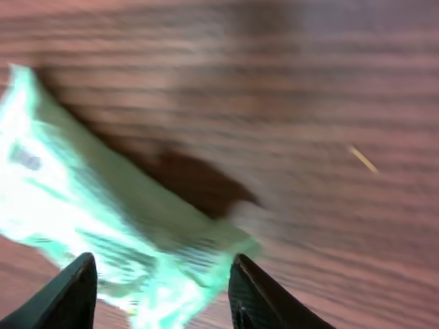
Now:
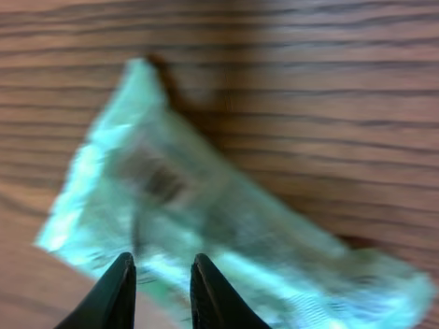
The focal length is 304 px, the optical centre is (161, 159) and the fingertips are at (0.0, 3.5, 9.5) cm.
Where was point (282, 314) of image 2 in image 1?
[148, 268]
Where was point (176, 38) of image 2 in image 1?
[59, 47]
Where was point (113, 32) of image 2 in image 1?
[13, 42]
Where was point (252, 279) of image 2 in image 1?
[121, 240]
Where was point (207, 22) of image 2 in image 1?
[81, 34]
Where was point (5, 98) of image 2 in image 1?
out of view
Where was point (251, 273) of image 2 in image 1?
[118, 235]
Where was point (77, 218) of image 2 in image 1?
out of view
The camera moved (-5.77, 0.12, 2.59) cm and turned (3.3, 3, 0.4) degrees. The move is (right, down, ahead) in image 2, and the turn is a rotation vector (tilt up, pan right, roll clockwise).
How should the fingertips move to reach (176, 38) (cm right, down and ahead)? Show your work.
Match in image 1: (59, 47)
Lens distortion: small
With the camera's turn undone = (59, 47) rotated by (-3.3, -3, -0.4) degrees = (42, 65)
Disparity in x = 42 - 176 = -134 px
Pixels from centre = 42 - 161 = -119 px
Depth = (focal length * move right - pixels from centre * move ahead) / disparity = (304 * (-5.77) - (-119) * 2.59) / (-134) = (-1754.08 - (-308.21)) / (-134) = -1445.87 / (-134) = 10.8 cm
Right of the camera = (x - centre x) * depth / focal length = (176 - 161) * 10.8 / 304 = 0.5 cm
Down from the camera = (y - centre y) * depth / focal length = (38 - 159) * 10.8 / 304 = -4.3 cm
Offset = (right, down, depth) - fingertips = (0.5, -4.3, 10.8) - (0.0, 3.5, 9.5) = (0.5, -7.8, 1.3) cm
Would closing now pinch that exact spot? no
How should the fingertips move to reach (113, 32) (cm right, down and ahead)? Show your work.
Match in image 1: (13, 42)
Lens distortion: small
With the camera's turn undone = (13, 42) rotated by (-3.3, -3, -0.4) degrees = (-5, 60)
Disparity in x = -5 - 113 = -118 px
Pixels from centre = -5 - 161 = -166 px
Depth = (focal length * move right - pixels from centre * move ahead) / disparity = (304 * (-5.77) - (-166) * 2.59) / (-118) = (-1754.08 - (-429.94)) / (-118) = -1324.14 / (-118) = 11.2 cm
Right of the camera = (x - centre x) * depth / focal length = (113 - 161) * 11.2 / 304 = -1.8 cm
Down from the camera = (y - centre y) * depth / focal length = (32 - 159) * 11.2 / 304 = -4.7 cm
Offset = (right, down, depth) - fingertips = (-1.8, -4.7, 11.2) - (0.0, 3.5, 9.5) = (-1.8, -8.2, 1.7) cm
Would closing now pinch that exact spot? no
